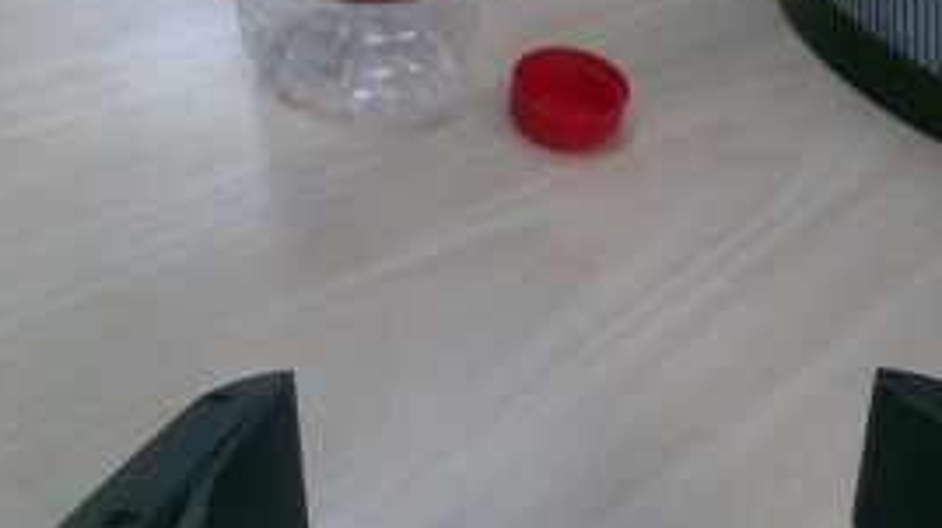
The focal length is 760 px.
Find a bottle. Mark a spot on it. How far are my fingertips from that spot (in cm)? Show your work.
Where the fingertips would meet: pixel (572, 417), depth ≈ 11.4 cm
Bottle: pixel (355, 29), depth ≈ 18.3 cm
Ahead = object depth − fingertip depth = 18.3 − 11.4 = 6.9 cm
Right of the fingertips ≈ -4.6 cm
Down from the fingertips ≈ -8.9 cm
Total distance = √(ahead² + right² + down²) = √(6.9² + (-4.6)² + (-8.9)²) = 12.2 cm
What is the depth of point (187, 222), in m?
0.178
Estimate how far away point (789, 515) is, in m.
0.156
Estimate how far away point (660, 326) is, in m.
0.179
